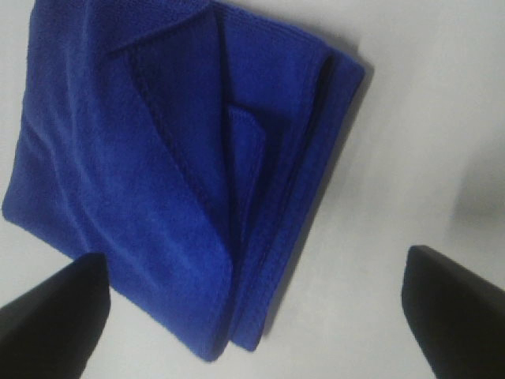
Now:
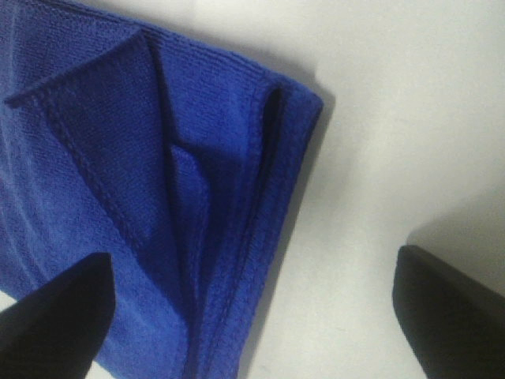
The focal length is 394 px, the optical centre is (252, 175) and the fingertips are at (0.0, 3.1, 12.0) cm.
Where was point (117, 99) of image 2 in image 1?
[187, 61]
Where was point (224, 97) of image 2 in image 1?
[281, 64]
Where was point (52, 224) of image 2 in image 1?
[110, 176]
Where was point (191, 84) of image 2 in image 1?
[252, 52]
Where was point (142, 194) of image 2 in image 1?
[204, 145]
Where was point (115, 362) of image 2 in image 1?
[157, 304]
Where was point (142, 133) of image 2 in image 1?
[206, 92]
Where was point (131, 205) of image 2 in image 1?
[194, 154]
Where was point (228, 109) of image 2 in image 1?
[284, 74]
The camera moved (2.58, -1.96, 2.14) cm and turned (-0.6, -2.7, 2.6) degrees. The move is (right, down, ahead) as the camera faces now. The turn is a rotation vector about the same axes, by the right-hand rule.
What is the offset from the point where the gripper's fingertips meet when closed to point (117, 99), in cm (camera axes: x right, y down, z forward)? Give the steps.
In image 1: (187, 61)
Lens distortion: small
Without the rotation = (187, 61) rotated by (0.6, 2.7, -2.6) degrees = (201, 60)
Disparity in x = 201 - 117 = 84 px
Pixels from centre = 201 - 252 = -51 px
Depth = (focal length * move right - pixels from centre * move ahead) / disparity = (394 * 2.58 - (-51) * 2.14) / 84 = (1016.52 - (-109.14)) / 84 = 1125.66 / 84 = 13.4 cm
Right of the camera = (x - centre x) * depth / focal length = (117 - 252) * 13.4 / 394 = -4.6 cm
Down from the camera = (y - centre y) * depth / focal length = (99 - 175) * 13.4 / 394 = -2.6 cm
From the fingertips = (right, down, depth) - fingertips = (-4.6, -2.6, 13.4) - (0.0, 3.1, 12.0) = (-4.6, -5.7, 1.4) cm
Is that point where the fingertips would close? no
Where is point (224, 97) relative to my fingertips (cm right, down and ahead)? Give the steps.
In image 1: (281, 64)
Lens distortion: small
Without the rotation = (281, 64) rotated by (0.6, 2.7, -2.6) degrees = (295, 57)
Disparity in x = 295 - 224 = 71 px
Pixels from centre = 295 - 252 = 43 px
Depth = (focal length * move right - pixels from centre * move ahead) / disparity = (394 * 2.58 - 43 * 2.14) / 71 = (1016.52 - 92.02) / 71 = 924.5 / 71 = 13.0 cm
Right of the camera = (x - centre x) * depth / focal length = (224 - 252) * 13.0 / 394 = -0.9 cm
Down from the camera = (y - centre y) * depth / focal length = (97 - 175) * 13.0 / 394 = -2.6 cm
From the fingertips = (right, down, depth) - fingertips = (-0.9, -2.6, 13.0) - (0.0, 3.1, 12.0) = (-0.9, -5.7, 1.0) cm
Is that point where the fingertips would close? no
